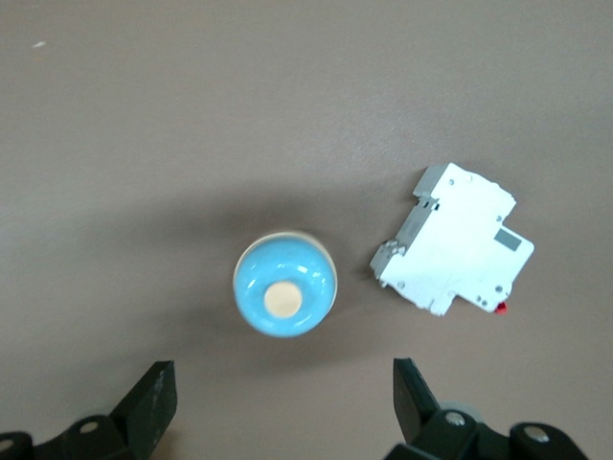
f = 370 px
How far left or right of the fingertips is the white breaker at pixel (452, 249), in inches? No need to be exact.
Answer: 4 to the right
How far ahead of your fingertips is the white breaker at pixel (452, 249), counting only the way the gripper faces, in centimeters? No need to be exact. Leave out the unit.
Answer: 4
